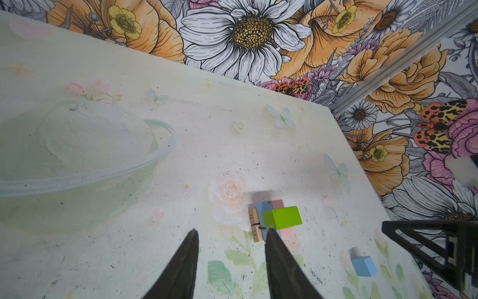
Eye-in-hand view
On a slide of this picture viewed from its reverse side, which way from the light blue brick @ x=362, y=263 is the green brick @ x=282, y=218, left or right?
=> right
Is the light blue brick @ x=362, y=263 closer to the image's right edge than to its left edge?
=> yes
